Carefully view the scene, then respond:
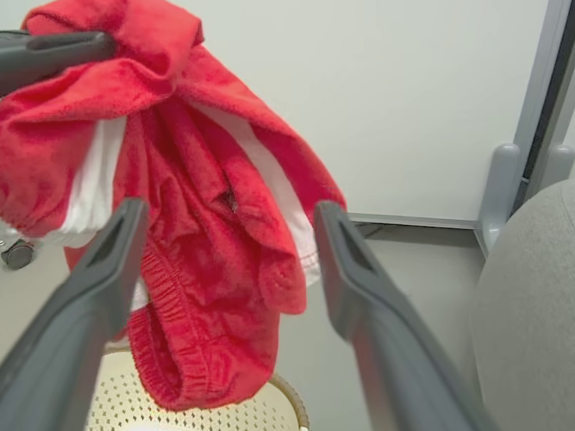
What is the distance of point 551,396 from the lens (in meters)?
0.347

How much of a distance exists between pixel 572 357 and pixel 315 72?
0.527m

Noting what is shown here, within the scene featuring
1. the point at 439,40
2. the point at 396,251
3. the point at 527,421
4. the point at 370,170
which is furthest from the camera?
the point at 396,251

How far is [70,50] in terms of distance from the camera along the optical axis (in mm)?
126

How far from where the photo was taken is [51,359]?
0.062 meters

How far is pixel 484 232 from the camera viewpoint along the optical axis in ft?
2.668

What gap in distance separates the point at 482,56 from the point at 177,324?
2.145 feet

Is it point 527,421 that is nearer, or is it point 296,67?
point 527,421

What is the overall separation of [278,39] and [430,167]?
35.0cm

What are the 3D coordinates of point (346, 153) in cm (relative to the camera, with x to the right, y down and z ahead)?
(10.5, -11.5, 78.2)

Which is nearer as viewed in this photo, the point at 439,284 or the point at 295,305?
the point at 295,305

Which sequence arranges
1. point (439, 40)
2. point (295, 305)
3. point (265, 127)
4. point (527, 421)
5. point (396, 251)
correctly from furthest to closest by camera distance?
point (396, 251)
point (439, 40)
point (527, 421)
point (295, 305)
point (265, 127)

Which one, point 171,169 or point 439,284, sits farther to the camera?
point 439,284

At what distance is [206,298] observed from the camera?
179 millimetres

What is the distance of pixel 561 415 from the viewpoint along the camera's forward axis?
1.079 feet

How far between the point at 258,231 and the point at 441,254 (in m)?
0.782

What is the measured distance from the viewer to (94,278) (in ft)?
0.251

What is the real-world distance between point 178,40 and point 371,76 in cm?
61.1

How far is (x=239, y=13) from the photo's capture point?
0.657 m

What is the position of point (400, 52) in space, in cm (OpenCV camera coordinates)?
(17.4, -25.6, 66.5)

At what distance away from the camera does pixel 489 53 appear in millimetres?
650

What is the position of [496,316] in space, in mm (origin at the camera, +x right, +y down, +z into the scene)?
(221, 108, 484)

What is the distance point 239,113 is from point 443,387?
10.8cm
